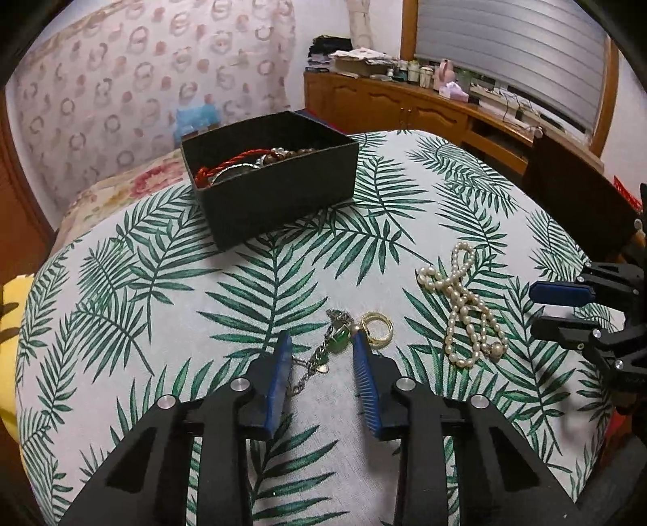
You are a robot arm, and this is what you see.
**Question:** From where this photo was taken, how far away is the black box at (278, 202)? Reply in plain English.
**Answer:** Along the camera's viewing axis, the black box at (278, 202) is 175 millimeters out.

**Question:** What is the depth value of the counter at (465, 194)? Reply in plain English.
**Answer:** The distance between the lens and the counter at (465, 194) is 238 millimeters.

**Question:** If you stretched a string from the black box at (278, 202) straight to the counter at (465, 194), how long would it be? Reply in plain English.
**Answer:** The counter at (465, 194) lies at a distance from the black box at (278, 202) of about 208 millimeters.

**Question:** Determine whether the spot at pixel (168, 318) or the spot at pixel (454, 104) is closer to the camera. Reply in plain English.
**Answer:** The spot at pixel (168, 318) and the spot at pixel (454, 104) differ in depth, and the closer of them is the spot at pixel (168, 318).

**Question:** Tell me if the spot at pixel (506, 214) is beyond 400 millimeters from the camera. Yes or no?
**Answer:** no

**Question:** depth of the spot at pixel (292, 76)
Reply in plain English.
**Answer:** The range from the camera to the spot at pixel (292, 76) is 1621 millimeters.

**Question:** What is the depth value of the spot at pixel (247, 90)? Reply in plain English.
**Answer:** The spot at pixel (247, 90) has a depth from the camera of 1507 millimeters.

**Question:** Tell me how far into the scene the spot at pixel (158, 98) sits, measured from the camera. Reply in plain English.
**Answer:** In this image, the depth of the spot at pixel (158, 98) is roughly 1159 millimeters.

